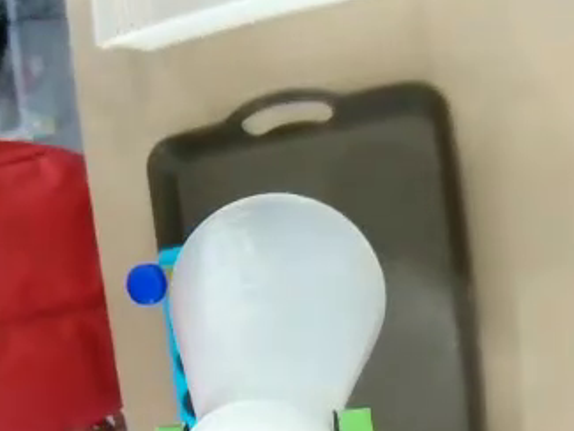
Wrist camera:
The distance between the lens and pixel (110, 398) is 736 millimeters.
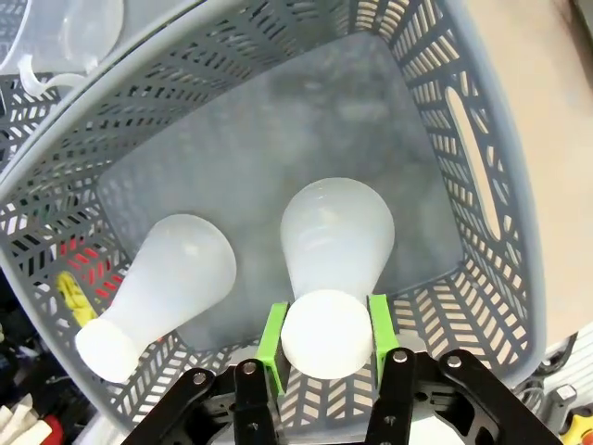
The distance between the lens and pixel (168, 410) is 87 millimeters.
